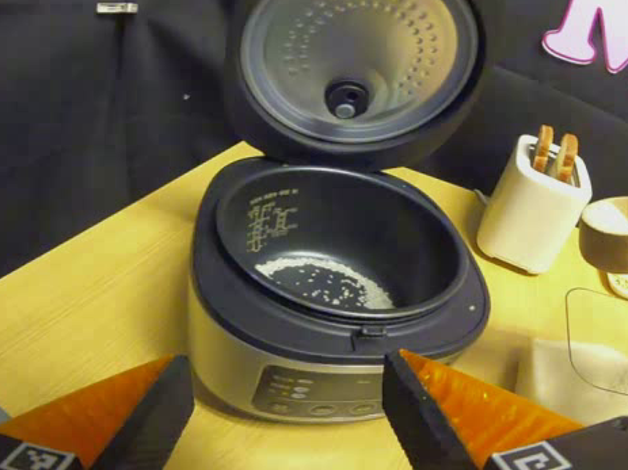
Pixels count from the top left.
Q1. How far from the camera would you say the surface at (247, 109) is?
A1. It's about 35.9 centimetres away.

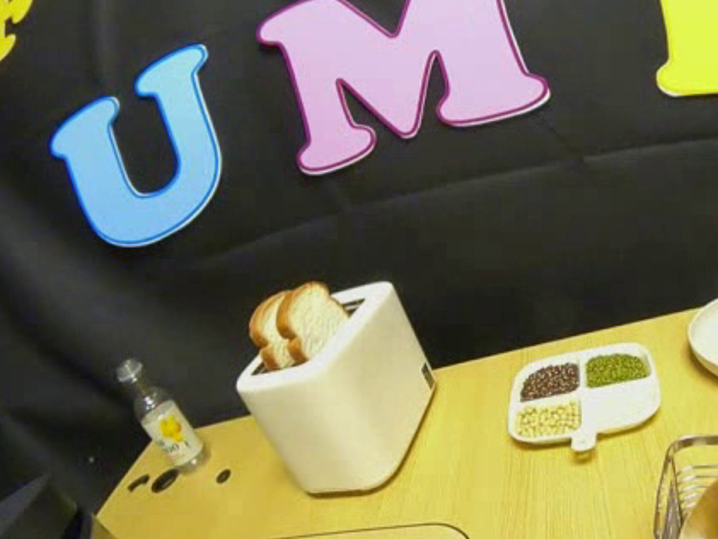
Q2. How far from the camera would you say the surface at (461, 214) is?
A2. It's about 74.4 centimetres away.

